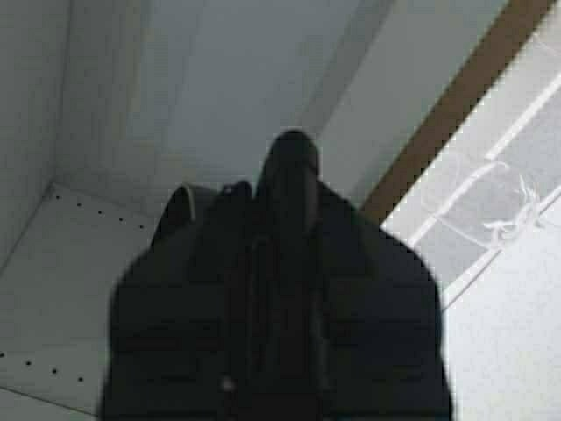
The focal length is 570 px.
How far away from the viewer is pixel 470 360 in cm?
74.8

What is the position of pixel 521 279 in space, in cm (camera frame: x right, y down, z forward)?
(26.6, 10.6, 70.3)

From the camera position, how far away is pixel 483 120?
65.8 cm

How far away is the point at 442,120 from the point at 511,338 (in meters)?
0.507

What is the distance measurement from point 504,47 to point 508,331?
1.787 feet

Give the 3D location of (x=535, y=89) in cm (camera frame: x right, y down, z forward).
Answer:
(24.7, -11.4, 61.7)

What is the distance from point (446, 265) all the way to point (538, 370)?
247mm

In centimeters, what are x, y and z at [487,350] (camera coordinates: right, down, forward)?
(22.8, 19.9, 71.9)

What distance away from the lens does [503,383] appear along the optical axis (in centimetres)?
66.7

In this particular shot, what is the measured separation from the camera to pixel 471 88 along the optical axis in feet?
0.797

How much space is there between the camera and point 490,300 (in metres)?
0.753

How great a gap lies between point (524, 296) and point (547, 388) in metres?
0.120

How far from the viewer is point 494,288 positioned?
2.469 feet

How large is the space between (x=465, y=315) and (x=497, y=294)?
0.245 ft

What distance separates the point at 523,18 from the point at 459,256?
25.39 inches

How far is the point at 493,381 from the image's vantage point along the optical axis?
26.96 inches

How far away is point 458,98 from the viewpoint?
0.813ft

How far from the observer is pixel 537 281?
26.54 inches
